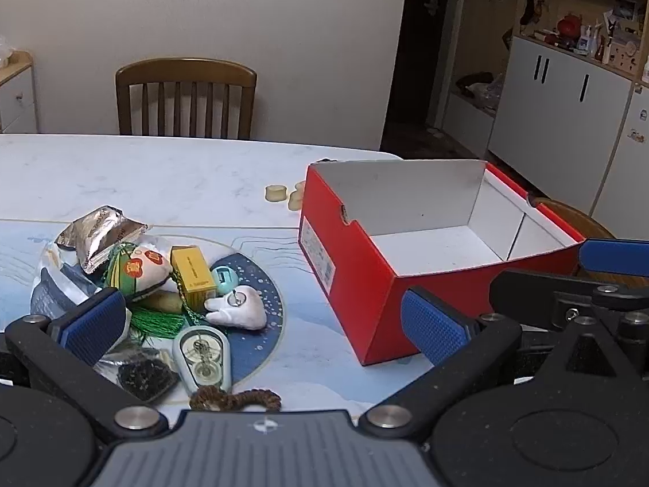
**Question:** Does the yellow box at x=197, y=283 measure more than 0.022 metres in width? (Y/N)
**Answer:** Y

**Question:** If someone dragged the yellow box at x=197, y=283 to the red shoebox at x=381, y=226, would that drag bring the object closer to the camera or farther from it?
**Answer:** Farther

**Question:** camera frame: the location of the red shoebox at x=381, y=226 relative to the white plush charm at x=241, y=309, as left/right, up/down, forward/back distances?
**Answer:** Right 0.189 metres, up 0.062 metres, forward 0.192 metres

